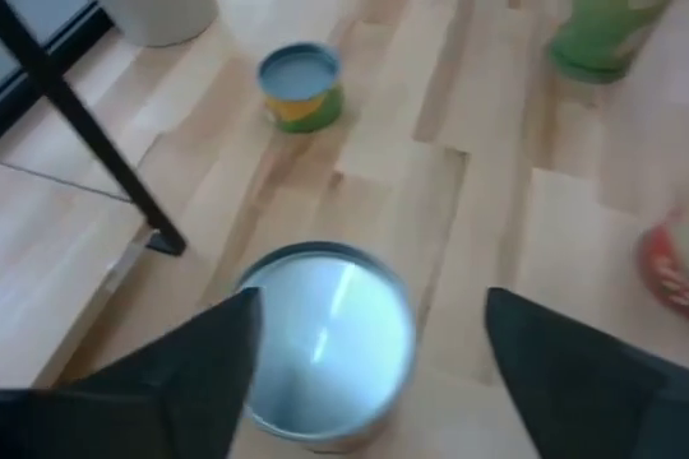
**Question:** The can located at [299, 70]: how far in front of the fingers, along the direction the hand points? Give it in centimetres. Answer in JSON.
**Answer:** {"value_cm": 23.3}

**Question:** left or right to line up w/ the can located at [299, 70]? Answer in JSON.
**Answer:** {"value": "left"}

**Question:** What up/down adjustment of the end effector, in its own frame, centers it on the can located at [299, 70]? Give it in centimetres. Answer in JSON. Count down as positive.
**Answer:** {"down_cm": -6.5}

